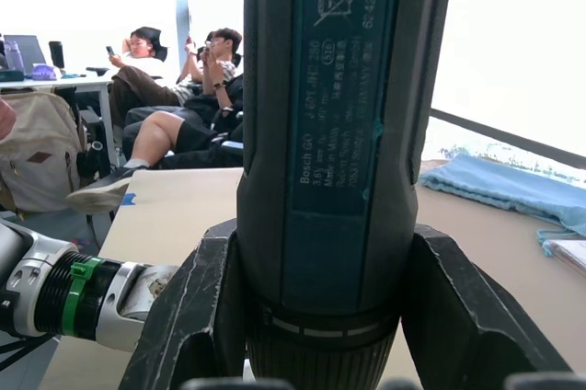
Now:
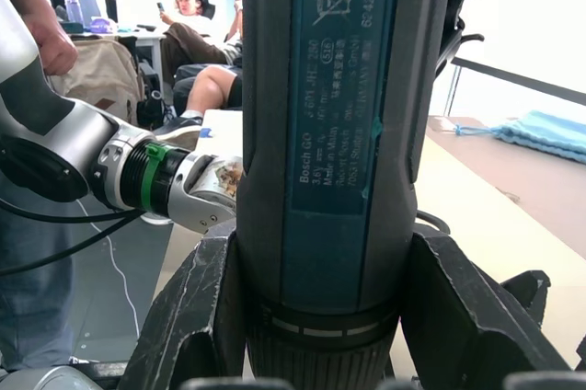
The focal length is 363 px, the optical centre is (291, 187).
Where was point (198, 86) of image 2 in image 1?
[143, 133]
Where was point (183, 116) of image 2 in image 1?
[126, 166]
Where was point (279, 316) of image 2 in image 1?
on the gripper
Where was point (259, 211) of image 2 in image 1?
on the gripper
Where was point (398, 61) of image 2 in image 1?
on the gripper
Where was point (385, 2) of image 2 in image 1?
on the gripper
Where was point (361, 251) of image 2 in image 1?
on the gripper
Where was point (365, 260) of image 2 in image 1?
on the gripper
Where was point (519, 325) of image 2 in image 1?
on the gripper
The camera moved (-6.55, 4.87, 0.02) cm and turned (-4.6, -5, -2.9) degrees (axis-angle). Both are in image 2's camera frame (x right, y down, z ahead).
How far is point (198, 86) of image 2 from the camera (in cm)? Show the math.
Match in image 1: (143, 133)
Lens distortion: small
With the camera's turn undone = (143, 133) rotated by (4.6, 5, 2.9) degrees = (180, 98)
Parallax in x = 180 - 198 = -18 px
Pixels from centre = 180 - 291 = -111 px
Depth = (focal length · move right - pixels from centre · move ahead) / parallax = (363 · (-6.55) - (-111) · 0.02) / (-18) = (-2377.65 - (-2.22)) / (-18) = -2375.43 / (-18) = 132.0 cm
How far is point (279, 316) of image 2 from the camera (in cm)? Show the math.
Match in image 1: it moves with the camera, so can't triangulate
Depth ≈ 7.4 cm
